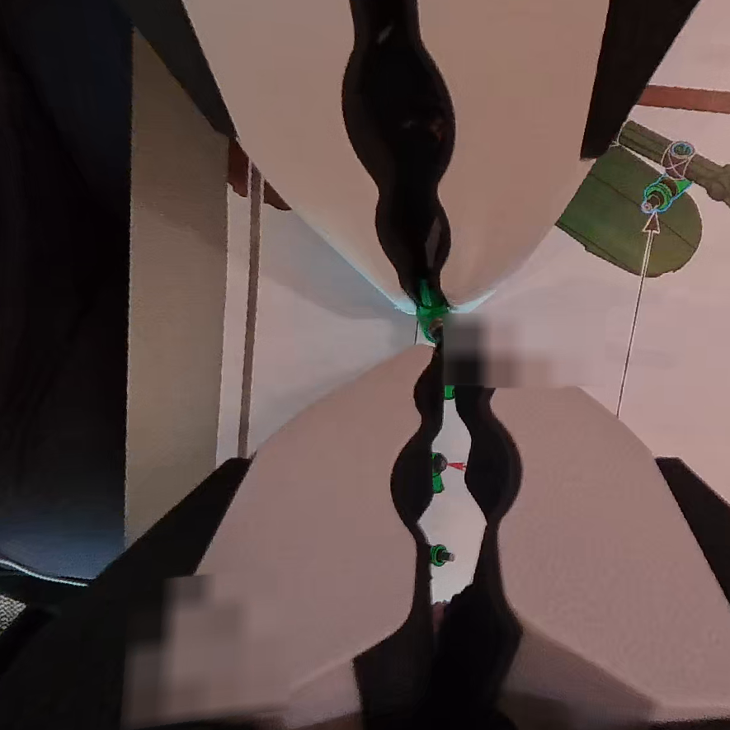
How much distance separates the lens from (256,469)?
0.095 meters

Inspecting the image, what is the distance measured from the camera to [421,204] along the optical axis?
5.69 inches

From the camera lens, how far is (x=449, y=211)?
120 mm

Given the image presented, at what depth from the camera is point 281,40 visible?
10.4cm

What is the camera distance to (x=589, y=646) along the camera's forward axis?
0.211 ft

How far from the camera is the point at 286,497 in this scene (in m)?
0.089

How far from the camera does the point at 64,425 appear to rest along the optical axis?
31.9 cm

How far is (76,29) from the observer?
296 millimetres
